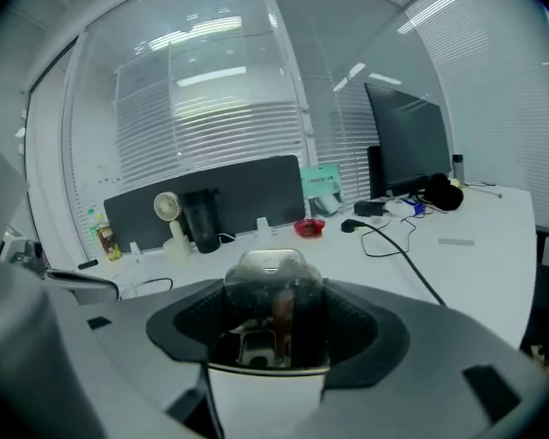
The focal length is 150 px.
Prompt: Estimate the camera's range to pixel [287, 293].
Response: Roughly 9.0 centimetres from the viewpoint.

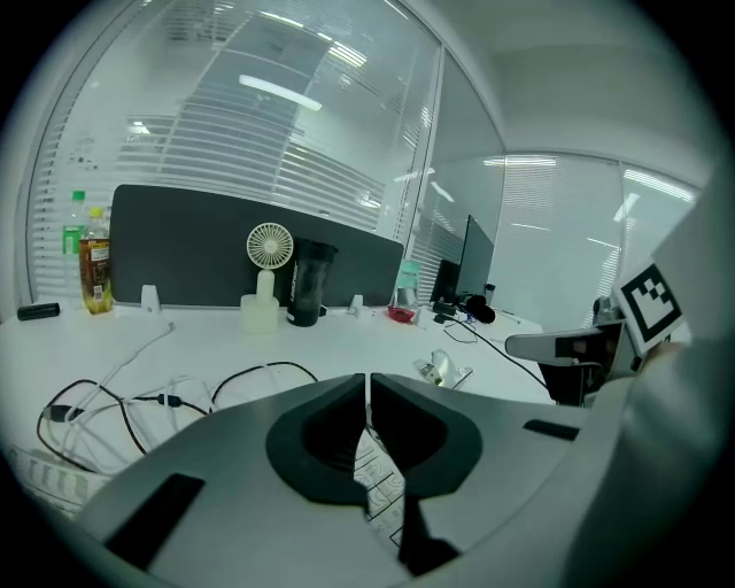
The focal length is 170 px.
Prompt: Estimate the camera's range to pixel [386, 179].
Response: Roughly 55.2 centimetres from the viewpoint.

